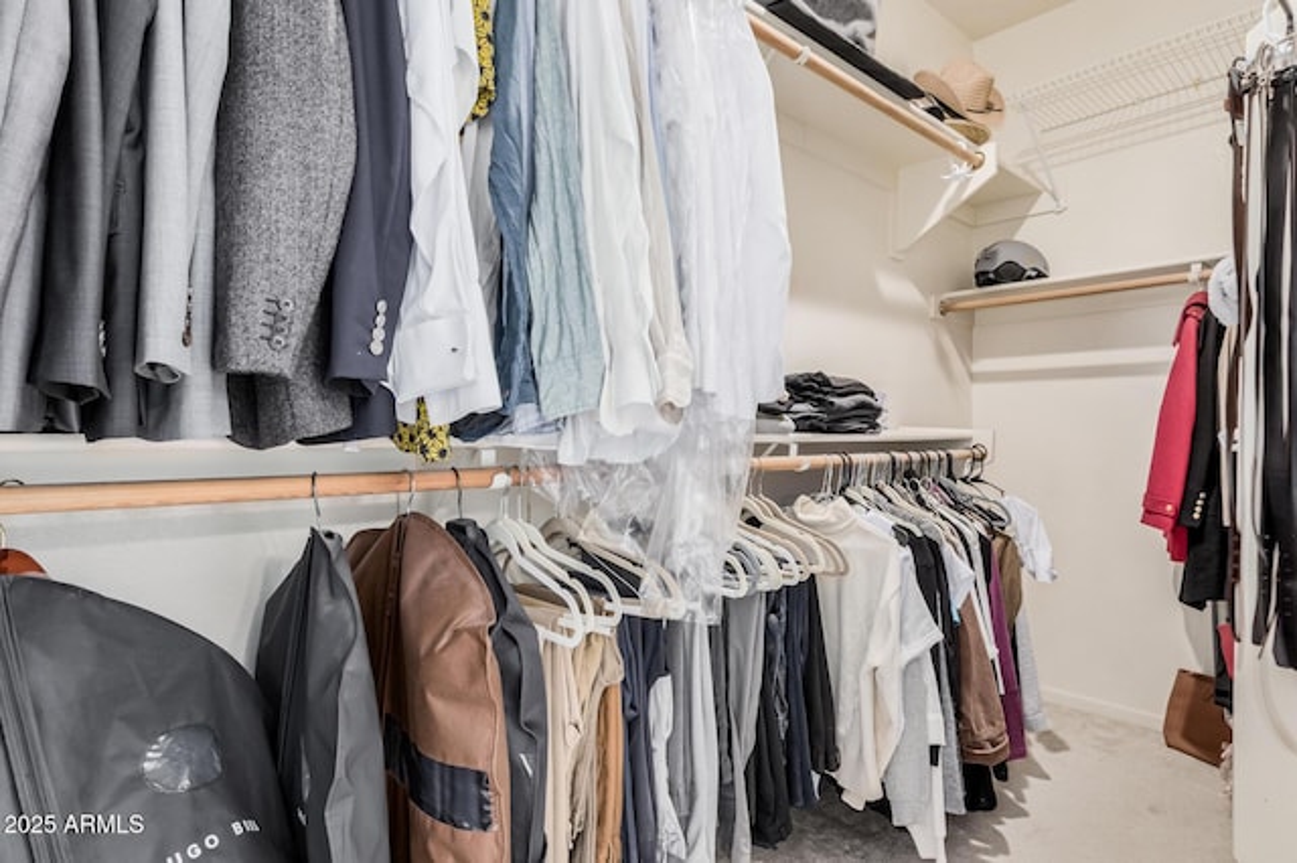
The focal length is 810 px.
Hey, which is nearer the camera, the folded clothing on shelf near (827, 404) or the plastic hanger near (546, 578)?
plastic hanger

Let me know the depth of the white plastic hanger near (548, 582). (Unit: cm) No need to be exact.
135

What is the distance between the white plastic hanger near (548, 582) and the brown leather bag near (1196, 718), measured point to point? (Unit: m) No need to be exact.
2.16

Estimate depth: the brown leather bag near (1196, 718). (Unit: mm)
2403

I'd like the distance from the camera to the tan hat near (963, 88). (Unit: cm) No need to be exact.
244

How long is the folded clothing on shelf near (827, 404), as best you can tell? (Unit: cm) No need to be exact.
32

